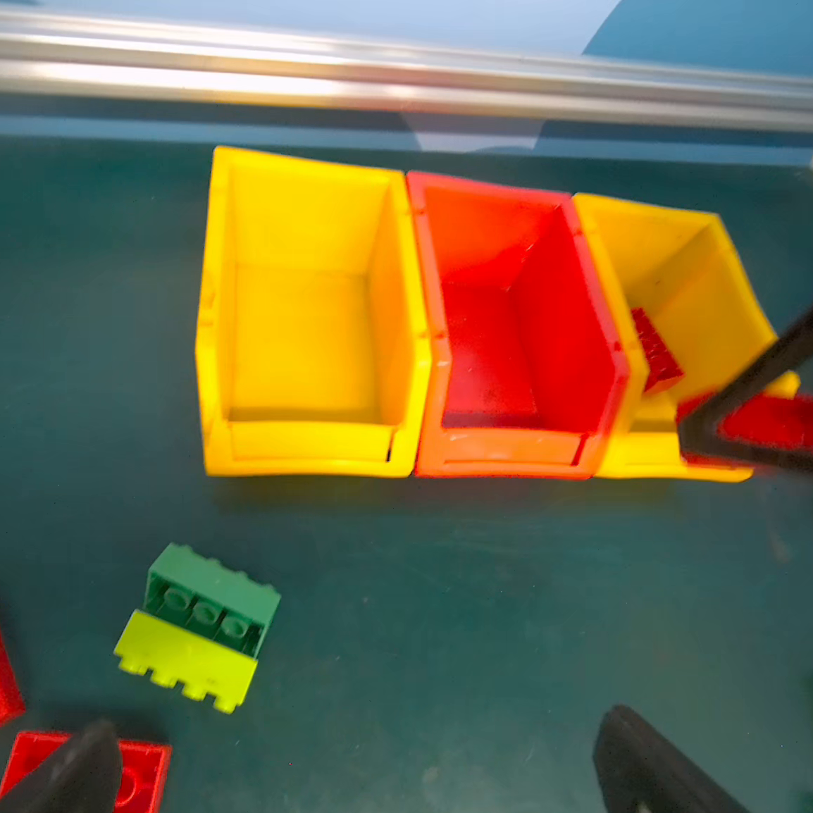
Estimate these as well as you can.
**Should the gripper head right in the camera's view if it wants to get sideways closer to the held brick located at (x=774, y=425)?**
Yes.

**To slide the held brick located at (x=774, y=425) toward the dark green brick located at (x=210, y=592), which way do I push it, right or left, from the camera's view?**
Left.

